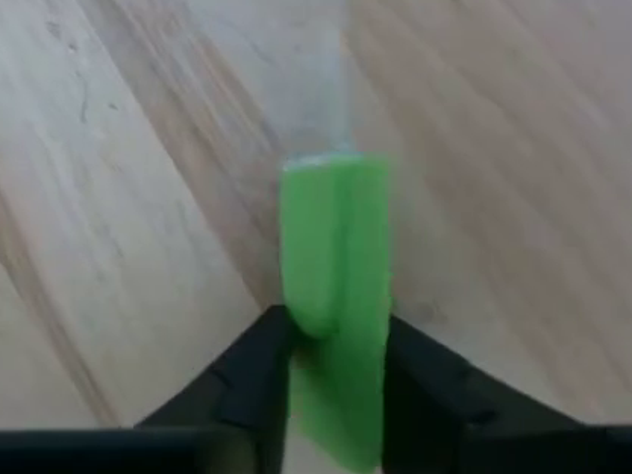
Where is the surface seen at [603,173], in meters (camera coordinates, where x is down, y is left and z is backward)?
(-0.012, -0.056, -0.101)

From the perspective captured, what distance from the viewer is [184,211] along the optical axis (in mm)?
100

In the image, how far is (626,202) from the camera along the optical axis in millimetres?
101

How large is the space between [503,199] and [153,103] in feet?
0.241

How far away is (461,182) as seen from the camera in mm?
100

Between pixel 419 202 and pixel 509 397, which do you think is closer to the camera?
pixel 509 397

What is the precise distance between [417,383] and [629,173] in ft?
0.210

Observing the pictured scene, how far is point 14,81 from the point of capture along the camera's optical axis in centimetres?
9.8

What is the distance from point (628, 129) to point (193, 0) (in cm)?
9.0

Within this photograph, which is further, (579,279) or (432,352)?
(579,279)

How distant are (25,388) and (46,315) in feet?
0.056

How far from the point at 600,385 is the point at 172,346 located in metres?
0.087

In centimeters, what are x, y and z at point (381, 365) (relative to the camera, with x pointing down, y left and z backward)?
(2.2, -1.1, -8.6)

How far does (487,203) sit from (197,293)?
61 millimetres

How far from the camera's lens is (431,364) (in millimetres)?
77

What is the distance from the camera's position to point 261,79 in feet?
0.325

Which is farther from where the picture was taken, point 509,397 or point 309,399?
point 309,399

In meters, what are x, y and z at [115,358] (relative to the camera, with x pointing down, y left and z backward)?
(0.026, 0.043, -0.102)

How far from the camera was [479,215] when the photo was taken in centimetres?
10.1

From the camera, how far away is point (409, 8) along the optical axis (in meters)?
0.099

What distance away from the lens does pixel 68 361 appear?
0.333 ft
